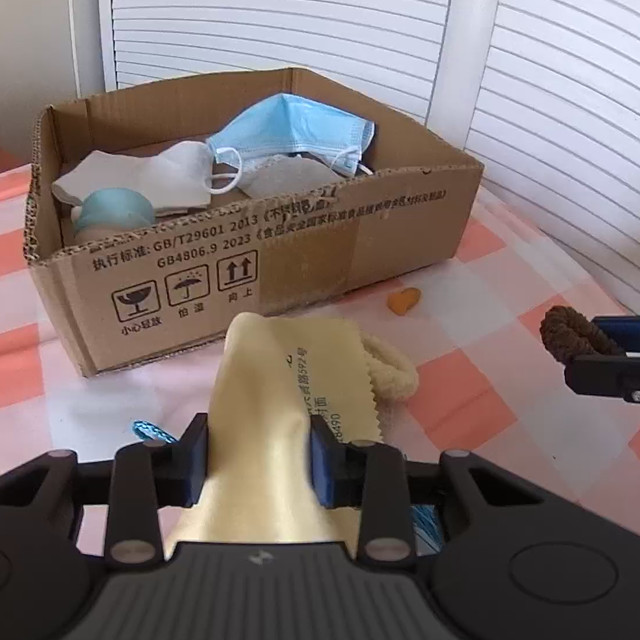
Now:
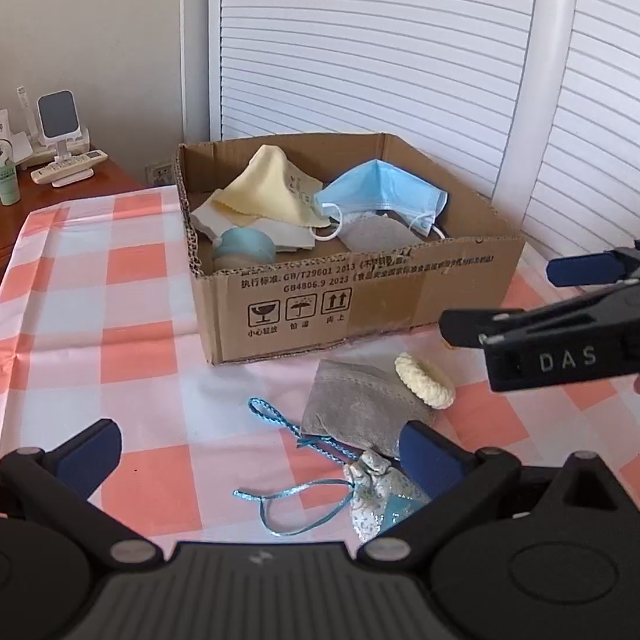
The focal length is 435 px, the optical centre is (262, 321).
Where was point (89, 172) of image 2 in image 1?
out of view
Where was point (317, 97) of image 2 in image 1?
[216, 47]
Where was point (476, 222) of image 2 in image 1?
[414, 155]
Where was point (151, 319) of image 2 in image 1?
[13, 324]
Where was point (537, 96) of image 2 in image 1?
[471, 15]
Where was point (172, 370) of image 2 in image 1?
[38, 391]
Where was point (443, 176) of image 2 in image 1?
[367, 105]
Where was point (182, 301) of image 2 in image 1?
hidden
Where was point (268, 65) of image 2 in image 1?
[162, 21]
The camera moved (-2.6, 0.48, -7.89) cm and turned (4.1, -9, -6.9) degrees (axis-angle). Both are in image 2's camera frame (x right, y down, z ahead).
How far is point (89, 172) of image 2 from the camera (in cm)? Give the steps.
Match in image 1: out of view, so can't triangulate
Depth by eye: about 65.9 cm
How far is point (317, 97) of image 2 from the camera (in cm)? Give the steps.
Match in image 1: (216, 47)
Lens distortion: too large to triangulate
Depth by eye: about 72.0 cm
